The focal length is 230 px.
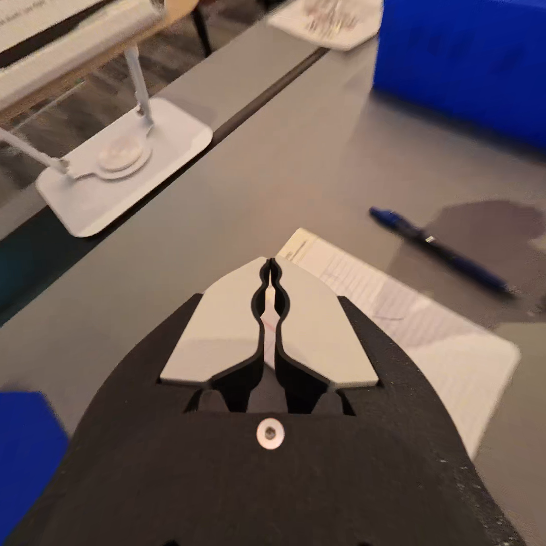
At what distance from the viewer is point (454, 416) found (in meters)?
0.167

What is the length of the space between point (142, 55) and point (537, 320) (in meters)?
2.837

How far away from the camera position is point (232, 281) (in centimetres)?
10.4

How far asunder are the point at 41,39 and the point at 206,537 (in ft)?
0.963

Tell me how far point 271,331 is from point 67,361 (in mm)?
202

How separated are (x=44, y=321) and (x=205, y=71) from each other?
43.7 centimetres

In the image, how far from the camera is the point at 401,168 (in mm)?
259

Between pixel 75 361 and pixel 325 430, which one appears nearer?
pixel 325 430

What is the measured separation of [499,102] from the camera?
24.0 cm

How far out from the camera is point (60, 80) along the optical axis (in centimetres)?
17.7

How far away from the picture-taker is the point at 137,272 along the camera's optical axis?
9.90 inches

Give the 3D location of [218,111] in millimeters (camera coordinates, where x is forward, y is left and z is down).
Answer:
(342, 82, -241)

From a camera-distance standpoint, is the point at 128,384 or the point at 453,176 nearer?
the point at 128,384

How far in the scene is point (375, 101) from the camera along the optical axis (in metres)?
0.307

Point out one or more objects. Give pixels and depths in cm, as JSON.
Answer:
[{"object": "white lined notepad", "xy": [413, 339], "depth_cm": 19.0}, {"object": "grey table", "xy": [236, 206], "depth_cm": 26.8}, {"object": "blue pen", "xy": [437, 248], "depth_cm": 20.9}]

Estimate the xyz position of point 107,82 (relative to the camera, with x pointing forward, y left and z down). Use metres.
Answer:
(1.821, 1.319, -1.511)

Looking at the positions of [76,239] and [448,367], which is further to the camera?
[76,239]

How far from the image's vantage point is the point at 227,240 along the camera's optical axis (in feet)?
0.826
